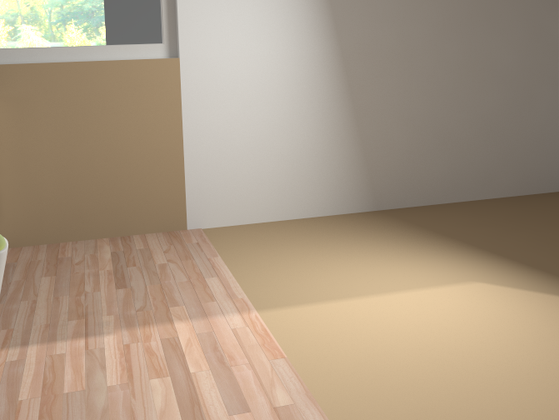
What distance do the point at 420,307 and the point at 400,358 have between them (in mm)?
643

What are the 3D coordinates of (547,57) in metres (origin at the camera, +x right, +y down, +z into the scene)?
(2.34, -1.32, 6.19)

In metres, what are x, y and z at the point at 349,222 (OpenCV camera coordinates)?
(0.54, 0.10, 5.70)

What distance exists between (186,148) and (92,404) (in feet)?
9.14

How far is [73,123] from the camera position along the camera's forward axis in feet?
17.4

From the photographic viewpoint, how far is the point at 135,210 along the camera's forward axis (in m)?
5.55

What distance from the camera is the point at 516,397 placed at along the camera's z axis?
9.60 feet

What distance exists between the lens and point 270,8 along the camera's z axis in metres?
5.48

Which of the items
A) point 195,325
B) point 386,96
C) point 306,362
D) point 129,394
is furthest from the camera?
point 386,96

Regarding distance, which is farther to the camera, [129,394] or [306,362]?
[306,362]

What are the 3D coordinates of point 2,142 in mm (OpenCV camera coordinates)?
(-1946, -481, 5214)

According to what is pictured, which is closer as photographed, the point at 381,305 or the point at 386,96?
the point at 381,305

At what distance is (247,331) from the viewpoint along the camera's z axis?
3.69m

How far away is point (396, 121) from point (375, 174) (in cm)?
47

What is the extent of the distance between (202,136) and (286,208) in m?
0.90

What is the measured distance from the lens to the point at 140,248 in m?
5.22

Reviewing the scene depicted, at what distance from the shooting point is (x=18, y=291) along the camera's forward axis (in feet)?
14.6

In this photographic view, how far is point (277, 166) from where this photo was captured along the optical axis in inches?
227

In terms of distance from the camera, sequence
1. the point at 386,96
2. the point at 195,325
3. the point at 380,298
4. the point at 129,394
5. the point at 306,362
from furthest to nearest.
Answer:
the point at 386,96 > the point at 380,298 > the point at 195,325 > the point at 306,362 > the point at 129,394

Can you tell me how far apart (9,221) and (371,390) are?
10.8ft

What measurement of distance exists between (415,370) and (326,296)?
3.29 ft

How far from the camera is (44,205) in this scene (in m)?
5.38

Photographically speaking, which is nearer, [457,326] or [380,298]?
[457,326]
